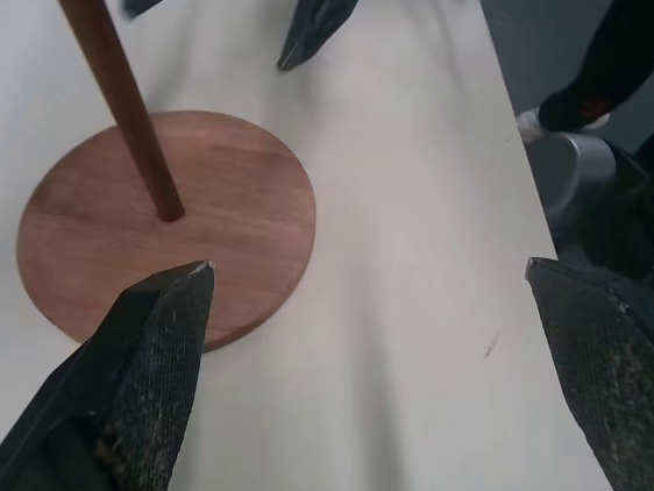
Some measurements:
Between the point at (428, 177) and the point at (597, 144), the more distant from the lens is the point at (597, 144).
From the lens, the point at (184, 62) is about 295 millimeters away.
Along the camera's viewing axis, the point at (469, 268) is 229 millimeters out.
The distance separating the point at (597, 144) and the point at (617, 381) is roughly 441 millimeters.
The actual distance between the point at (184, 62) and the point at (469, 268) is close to 220 millimeters.
